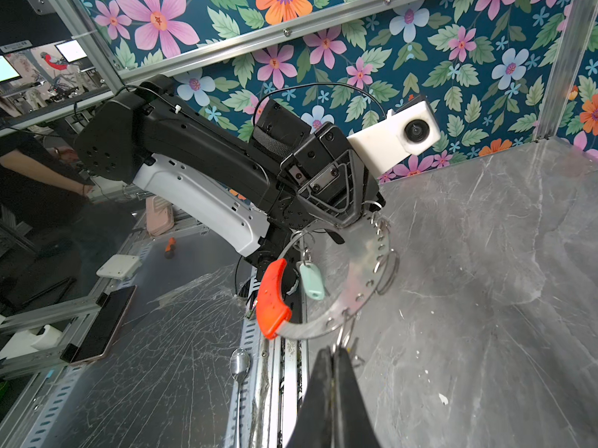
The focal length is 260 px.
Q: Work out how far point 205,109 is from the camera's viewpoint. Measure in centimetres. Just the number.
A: 65.3
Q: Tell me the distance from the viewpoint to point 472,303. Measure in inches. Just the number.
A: 15.9
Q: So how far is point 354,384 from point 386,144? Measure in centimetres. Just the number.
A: 21.5
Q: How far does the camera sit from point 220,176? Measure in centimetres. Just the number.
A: 34.5
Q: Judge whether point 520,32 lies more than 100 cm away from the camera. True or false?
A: False
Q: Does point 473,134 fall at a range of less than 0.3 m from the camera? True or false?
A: False
